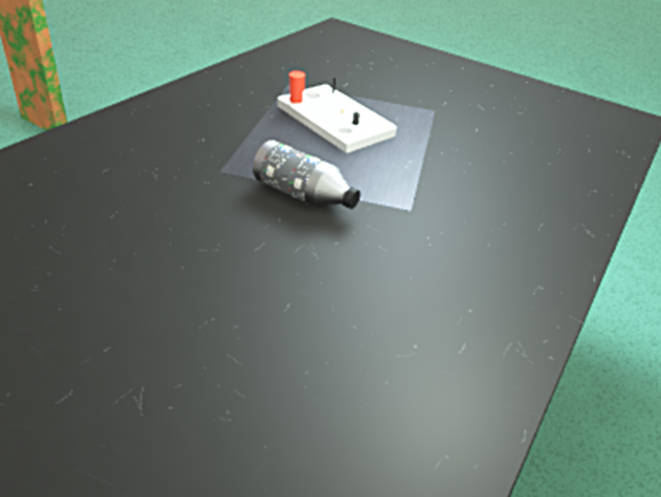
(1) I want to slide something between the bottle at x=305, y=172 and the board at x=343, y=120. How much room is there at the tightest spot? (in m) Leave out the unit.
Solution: 0.121
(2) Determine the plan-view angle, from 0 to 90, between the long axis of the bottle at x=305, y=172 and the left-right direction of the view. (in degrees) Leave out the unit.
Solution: 34
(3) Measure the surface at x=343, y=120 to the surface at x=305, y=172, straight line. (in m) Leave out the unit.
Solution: 0.259
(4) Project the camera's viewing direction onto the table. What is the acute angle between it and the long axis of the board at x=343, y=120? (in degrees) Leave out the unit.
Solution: 42
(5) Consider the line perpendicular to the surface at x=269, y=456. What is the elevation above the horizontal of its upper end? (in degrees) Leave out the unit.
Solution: 90
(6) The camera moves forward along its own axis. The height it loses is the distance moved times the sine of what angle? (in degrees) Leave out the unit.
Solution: 39
